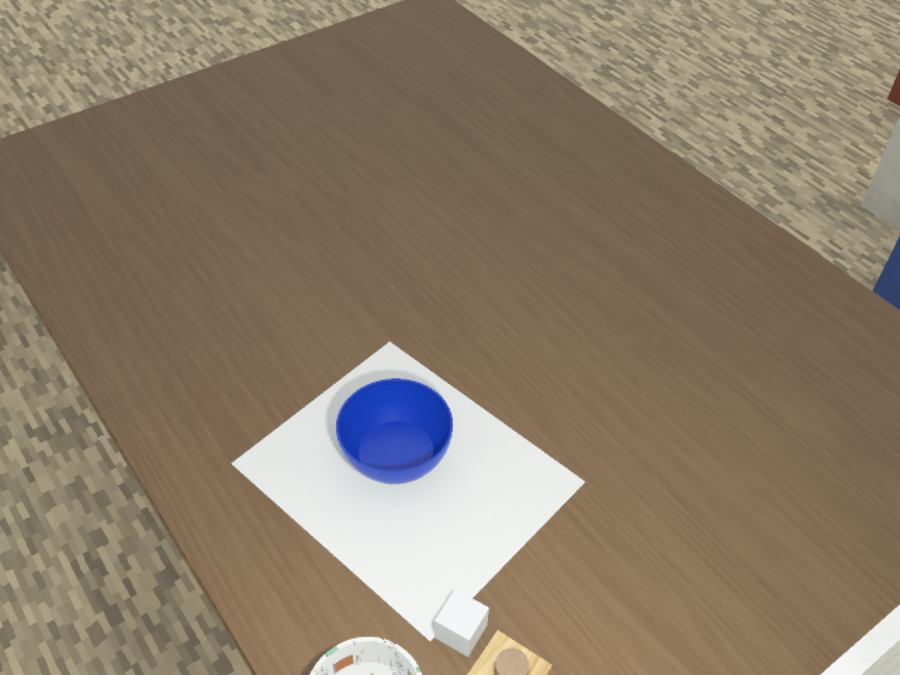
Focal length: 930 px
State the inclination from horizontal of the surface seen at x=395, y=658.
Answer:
89°
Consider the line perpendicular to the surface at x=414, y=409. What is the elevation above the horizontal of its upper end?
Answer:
30°
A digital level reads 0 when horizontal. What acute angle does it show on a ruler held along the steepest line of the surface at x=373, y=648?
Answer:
89°
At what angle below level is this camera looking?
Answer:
48°
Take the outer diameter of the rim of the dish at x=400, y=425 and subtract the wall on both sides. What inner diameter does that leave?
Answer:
136 mm
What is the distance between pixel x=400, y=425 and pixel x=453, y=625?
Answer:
298 mm
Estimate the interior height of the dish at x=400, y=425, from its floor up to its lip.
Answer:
56 mm
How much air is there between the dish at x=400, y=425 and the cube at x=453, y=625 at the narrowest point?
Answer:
149 mm
